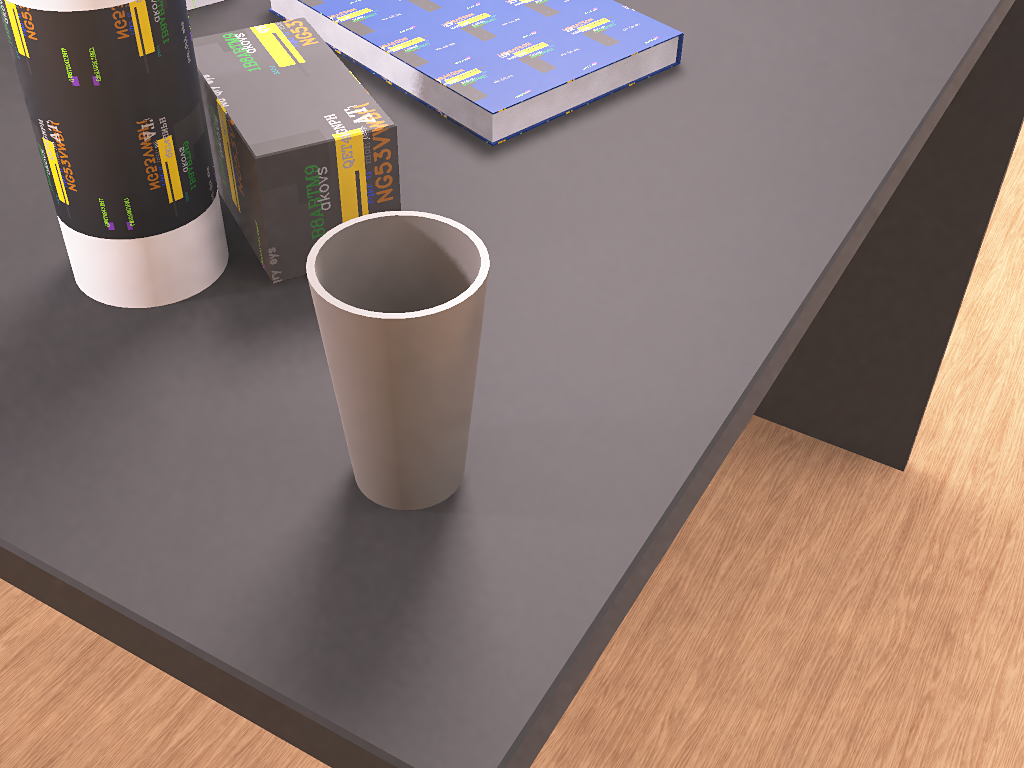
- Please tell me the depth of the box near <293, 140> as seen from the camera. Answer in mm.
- 556 millimeters
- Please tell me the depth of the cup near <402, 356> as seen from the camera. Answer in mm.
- 417 millimeters
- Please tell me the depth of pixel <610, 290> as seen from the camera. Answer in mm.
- 594 millimeters
